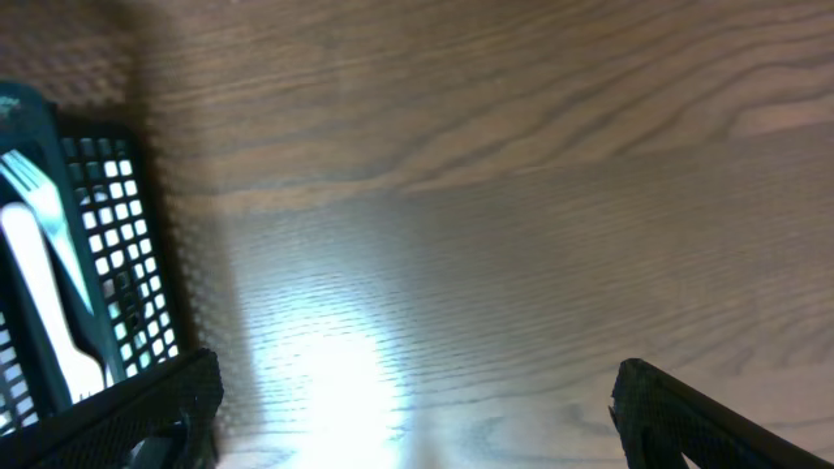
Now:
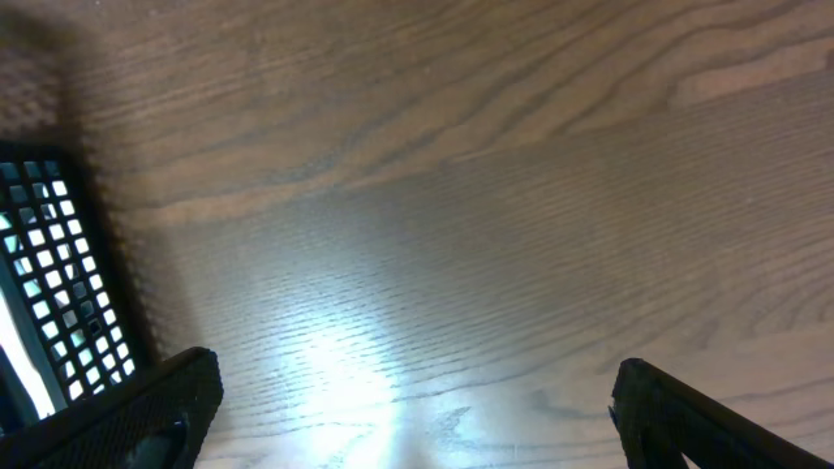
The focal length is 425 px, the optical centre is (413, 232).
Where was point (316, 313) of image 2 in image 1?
[362, 312]
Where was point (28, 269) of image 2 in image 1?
[98, 247]
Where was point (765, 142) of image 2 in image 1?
[816, 179]
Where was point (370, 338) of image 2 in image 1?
[413, 341]
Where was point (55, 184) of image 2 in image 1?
[122, 163]
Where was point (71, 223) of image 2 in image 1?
[133, 203]
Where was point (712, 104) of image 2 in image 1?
[768, 138]
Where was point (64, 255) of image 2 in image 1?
[126, 236]
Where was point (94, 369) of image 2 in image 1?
[146, 353]
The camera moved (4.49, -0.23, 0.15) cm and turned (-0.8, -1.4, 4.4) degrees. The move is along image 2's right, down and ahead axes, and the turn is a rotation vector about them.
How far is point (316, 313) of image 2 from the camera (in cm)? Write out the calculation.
In image 1: (362, 312)
Lens distortion: small
Corrected for the turn = (362, 312) rotated by (0.8, 1.4, -4.4) degrees = (379, 309)
Parallax in x = 379 − 316 = 63 px
Pixels from centre = 379 − 413 = -34 px
Depth = (focal length × move right − pixels from centre × move ahead) ÷ parallax = (425 × 4.49 − (-34) × 0.15) ÷ 63 = (1908.25 − (-5.1)) ÷ 63 = 1913.35 ÷ 63 = 30.4 cm
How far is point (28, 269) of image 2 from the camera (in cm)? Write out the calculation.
In image 1: (98, 247)
Lens distortion: small
Corrected for the turn = (98, 247) rotated by (0.8, 1.4, -4.4) degrees = (116, 264)
Parallax in x = 116 − 28 = 88 px
Pixels from centre = 116 − 413 = -297 px
Depth = (focal length × move right − pixels from centre × move ahead) ÷ parallax = (425 × 4.49 − (-297) × 0.15) ÷ 88 = (1908.25 − (-44.55)) ÷ 88 = 1952.8 ÷ 88 = 22.2 cm
